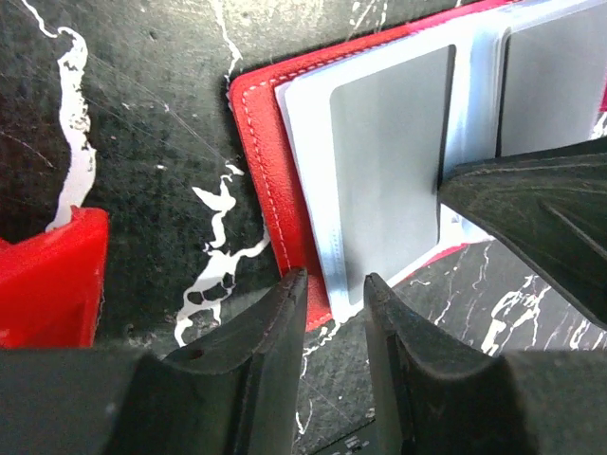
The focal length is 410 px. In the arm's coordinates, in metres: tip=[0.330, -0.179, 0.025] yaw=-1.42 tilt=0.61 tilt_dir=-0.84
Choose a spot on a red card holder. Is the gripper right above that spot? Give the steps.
Red card holder: pixel (256, 111)
Spot straight below the gripper: (333, 280)
Offset right in the picture ≈ -0.021 m
Offset up in the picture ≈ 0.064 m
Picture right, in the arm's axes = (cos(yaw), sin(yaw)) = (cos(-1.42), sin(-1.42)) = (0.150, -0.989)
Picture up, in the arm's axes = (-sin(yaw), cos(yaw)) = (0.989, 0.150)
Move = offset right × picture right + offset up × picture up = -0.021 × (0.150, -0.989) + 0.064 × (0.989, 0.150) = (0.060, 0.030) m
New position = tip + move = (0.330, -0.179) + (0.060, 0.030) = (0.390, -0.149) m
Length of the move = √(0.060² + 0.030²) = 0.067 m
Lined up (within 0.02 m)? 0.067 ≥ 0.02, so no
